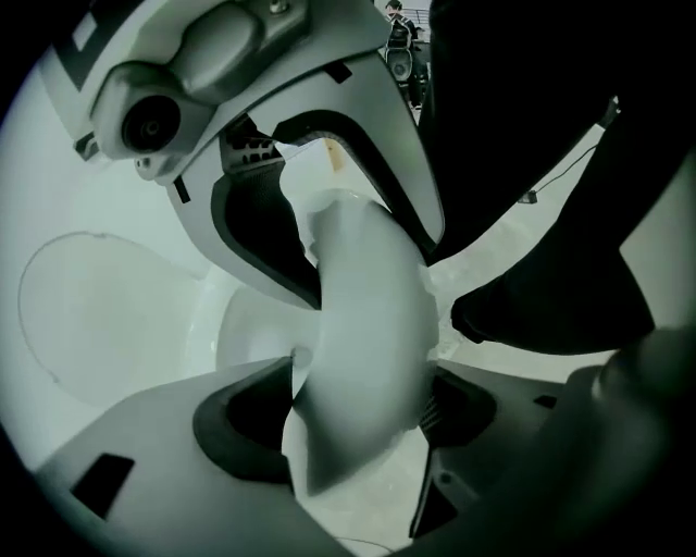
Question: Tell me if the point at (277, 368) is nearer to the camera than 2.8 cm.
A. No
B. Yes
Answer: A. No

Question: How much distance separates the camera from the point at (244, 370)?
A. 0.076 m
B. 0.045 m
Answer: B. 0.045 m

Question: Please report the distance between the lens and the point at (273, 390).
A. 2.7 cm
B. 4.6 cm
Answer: B. 4.6 cm

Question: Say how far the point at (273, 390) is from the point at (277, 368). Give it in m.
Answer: 0.008 m.

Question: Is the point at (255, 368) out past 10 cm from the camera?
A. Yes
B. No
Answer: B. No

